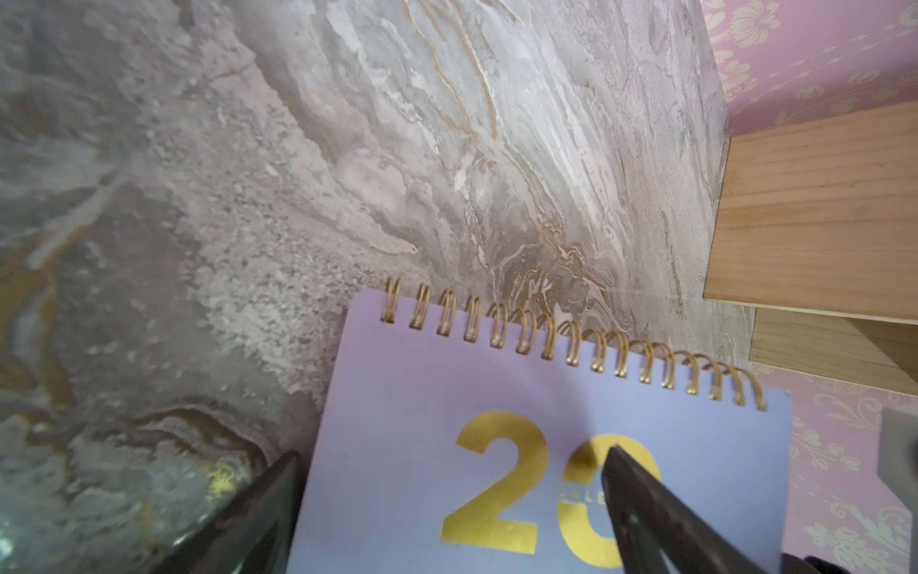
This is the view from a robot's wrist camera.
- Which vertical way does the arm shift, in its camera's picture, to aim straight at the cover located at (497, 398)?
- Up.
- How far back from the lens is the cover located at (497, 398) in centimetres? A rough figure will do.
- 10 cm.
